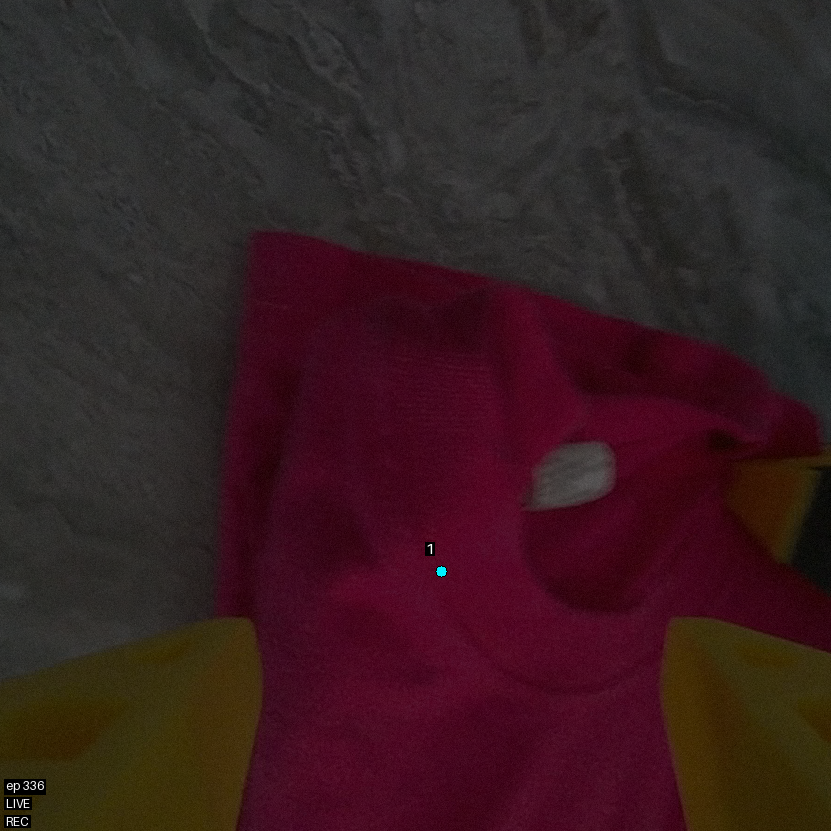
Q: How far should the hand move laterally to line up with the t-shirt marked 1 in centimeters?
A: Left: 0.3 centimeters
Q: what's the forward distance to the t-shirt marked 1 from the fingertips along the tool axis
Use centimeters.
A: 4.2 centimeters
